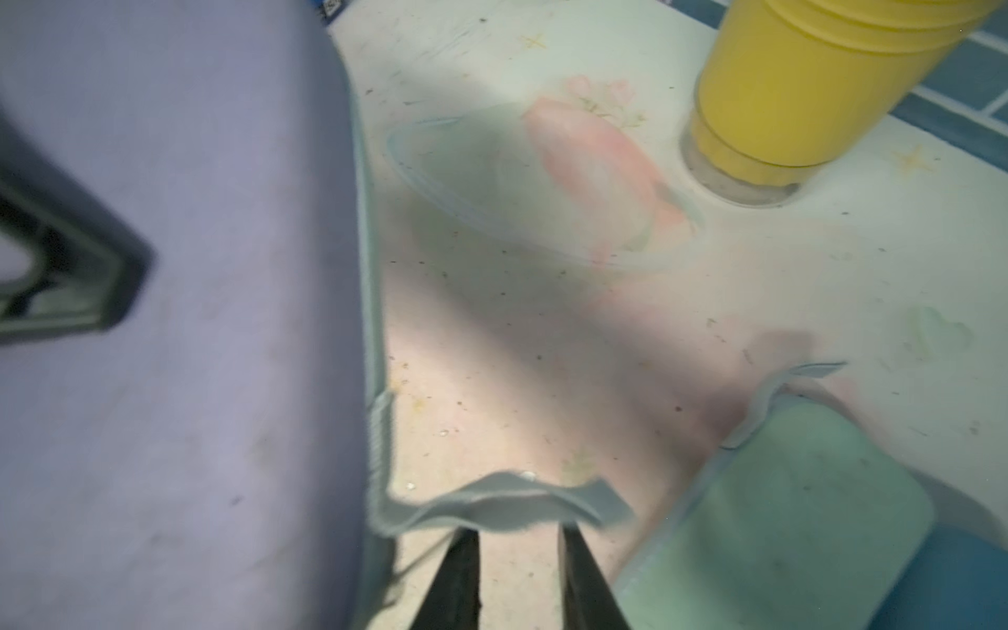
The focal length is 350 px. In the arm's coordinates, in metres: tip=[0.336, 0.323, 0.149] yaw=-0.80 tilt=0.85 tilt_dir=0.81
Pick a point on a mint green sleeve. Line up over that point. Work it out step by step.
Mint green sleeve: pixel (790, 518)
Spot straight below the gripper: (519, 500)
Error right in the picture ≈ 0.134 m
Error up in the picture ≈ -0.004 m
Picture right, in the arm's axes = (cos(yaw), sin(yaw)) = (cos(-0.80), sin(-0.80)) = (0.697, -0.717)
Picture up, in the arm's axes = (-sin(yaw), cos(yaw)) = (0.717, 0.697)
Move = error right * picture right + error up * picture up = 0.134 * (0.697, -0.717) + (-0.004) * (0.717, 0.697) = (0.091, -0.099) m
Goal = tip + move = (0.336, 0.323) + (0.091, -0.099) = (0.427, 0.224) m
Distance to move = sqrt(0.091^2 + (-0.099)^2) = 0.134 m
Lined up before moving (within 0.02 m)? 0.134 >= 0.02, so no
